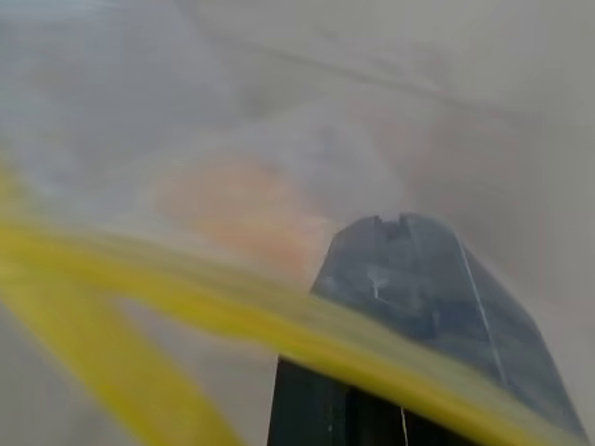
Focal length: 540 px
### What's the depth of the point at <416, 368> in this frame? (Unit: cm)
Close to 7.2 centimetres.

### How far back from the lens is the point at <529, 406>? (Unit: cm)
It's 6.7 centimetres away.

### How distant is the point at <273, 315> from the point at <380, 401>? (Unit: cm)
Roughly 2.2 centimetres in a straight line.

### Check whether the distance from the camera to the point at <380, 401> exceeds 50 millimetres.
yep

